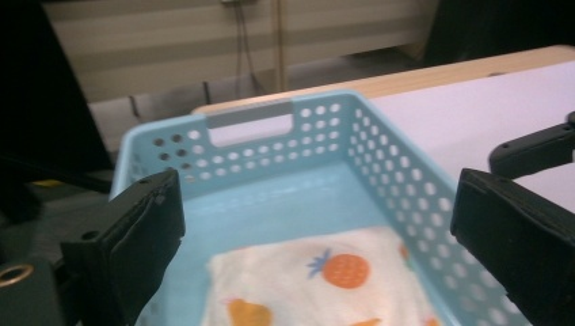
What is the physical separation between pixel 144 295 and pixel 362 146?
0.24 m

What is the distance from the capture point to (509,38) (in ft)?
4.13

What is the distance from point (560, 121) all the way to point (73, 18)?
1397 millimetres

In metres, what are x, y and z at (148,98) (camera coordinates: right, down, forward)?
(-0.831, -0.385, 1.746)

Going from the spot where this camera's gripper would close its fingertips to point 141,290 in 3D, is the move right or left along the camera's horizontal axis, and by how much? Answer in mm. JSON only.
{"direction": "left", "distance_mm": 45}

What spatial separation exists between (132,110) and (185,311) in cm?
169.4

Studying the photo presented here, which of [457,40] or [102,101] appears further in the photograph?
[457,40]

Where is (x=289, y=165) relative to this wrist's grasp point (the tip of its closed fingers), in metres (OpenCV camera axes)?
(-0.008, -0.006, 0.197)

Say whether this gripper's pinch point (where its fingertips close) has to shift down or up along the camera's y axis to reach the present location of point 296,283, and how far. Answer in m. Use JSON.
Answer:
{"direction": "down", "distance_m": 0.079}

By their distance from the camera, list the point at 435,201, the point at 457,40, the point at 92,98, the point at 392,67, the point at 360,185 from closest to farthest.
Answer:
the point at 435,201 → the point at 360,185 → the point at 92,98 → the point at 457,40 → the point at 392,67

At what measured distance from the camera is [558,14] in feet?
3.57

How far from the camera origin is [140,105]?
5.565 feet

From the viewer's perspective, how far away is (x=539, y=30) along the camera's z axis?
1.16 metres

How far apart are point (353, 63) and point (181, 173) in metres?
2.02

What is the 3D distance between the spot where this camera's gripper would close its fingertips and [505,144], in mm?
123

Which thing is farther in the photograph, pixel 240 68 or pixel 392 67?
pixel 392 67

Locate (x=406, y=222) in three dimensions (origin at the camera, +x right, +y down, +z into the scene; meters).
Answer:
(0.095, 0.047, 0.236)

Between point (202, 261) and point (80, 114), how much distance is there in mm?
1000

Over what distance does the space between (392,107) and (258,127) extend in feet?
0.63

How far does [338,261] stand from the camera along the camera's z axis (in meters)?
0.22

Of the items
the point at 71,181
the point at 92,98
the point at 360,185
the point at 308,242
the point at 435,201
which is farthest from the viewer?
the point at 92,98

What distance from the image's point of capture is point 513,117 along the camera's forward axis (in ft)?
1.29

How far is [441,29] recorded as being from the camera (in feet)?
4.70

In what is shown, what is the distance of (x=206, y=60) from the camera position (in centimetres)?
133.1

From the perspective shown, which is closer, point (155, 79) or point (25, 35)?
point (25, 35)

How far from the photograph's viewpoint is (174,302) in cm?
21.5

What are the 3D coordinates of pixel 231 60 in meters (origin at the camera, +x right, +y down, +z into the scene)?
(-0.265, -0.478, 1.370)
